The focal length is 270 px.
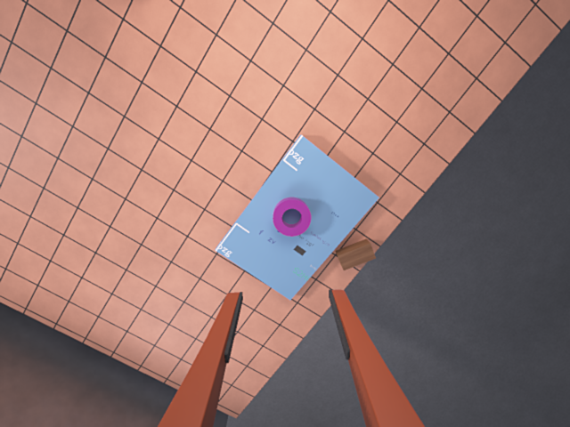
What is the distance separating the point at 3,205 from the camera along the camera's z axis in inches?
17.70

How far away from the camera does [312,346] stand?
1.618m

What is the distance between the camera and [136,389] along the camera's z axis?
58.1 cm

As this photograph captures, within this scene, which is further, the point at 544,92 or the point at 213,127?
the point at 544,92

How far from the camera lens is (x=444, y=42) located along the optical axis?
1.301 feet

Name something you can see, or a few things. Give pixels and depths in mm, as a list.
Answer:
- block (355,254): 460 mm
- book (324,232): 454 mm

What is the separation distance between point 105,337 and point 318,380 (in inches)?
60.06

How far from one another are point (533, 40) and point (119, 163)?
664 mm

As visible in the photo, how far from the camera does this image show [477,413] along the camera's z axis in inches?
70.07

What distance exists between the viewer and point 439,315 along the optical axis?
157.5 cm

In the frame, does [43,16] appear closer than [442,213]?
Yes

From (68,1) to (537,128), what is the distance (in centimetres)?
179.9

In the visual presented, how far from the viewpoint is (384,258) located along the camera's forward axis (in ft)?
4.831

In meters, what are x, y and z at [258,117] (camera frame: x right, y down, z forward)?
(-0.041, -0.150, 0.420)

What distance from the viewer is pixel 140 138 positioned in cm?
42.5

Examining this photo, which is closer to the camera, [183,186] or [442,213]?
[183,186]

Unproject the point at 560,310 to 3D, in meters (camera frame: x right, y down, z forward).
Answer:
(1.628, 0.571, 1.579)

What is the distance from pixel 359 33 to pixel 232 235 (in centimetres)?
36.6
